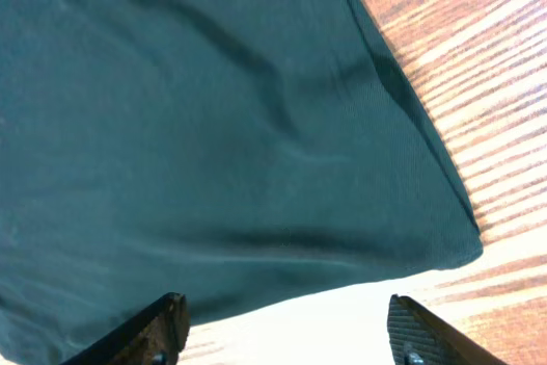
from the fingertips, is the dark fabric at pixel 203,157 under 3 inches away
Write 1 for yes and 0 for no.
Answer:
0
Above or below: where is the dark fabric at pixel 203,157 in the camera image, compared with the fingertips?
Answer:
above
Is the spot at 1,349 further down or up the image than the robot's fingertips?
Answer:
down
